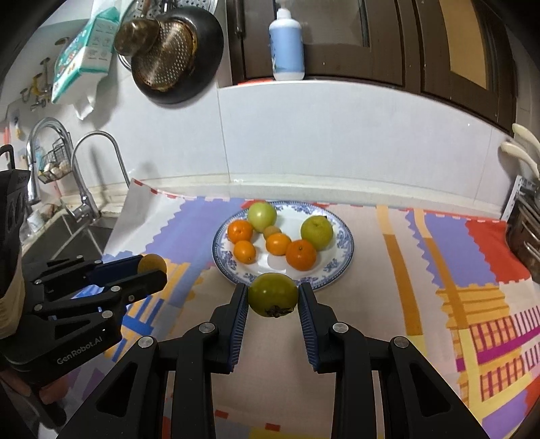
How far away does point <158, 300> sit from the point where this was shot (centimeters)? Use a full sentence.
The z-distance from the camera to point <158, 300> is 24.9 cm.
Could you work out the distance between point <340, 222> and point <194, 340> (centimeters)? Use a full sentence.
The distance from point <340, 222> to point <194, 340> is 32.1 cm.
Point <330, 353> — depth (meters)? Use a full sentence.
The depth of point <330, 353> is 0.069 m.
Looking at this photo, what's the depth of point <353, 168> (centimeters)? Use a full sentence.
The distance from the camera to point <353, 168> is 36.6 cm.
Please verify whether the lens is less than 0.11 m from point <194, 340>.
Yes
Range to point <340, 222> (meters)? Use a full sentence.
Point <340, 222> has a depth from the camera of 0.348 m.
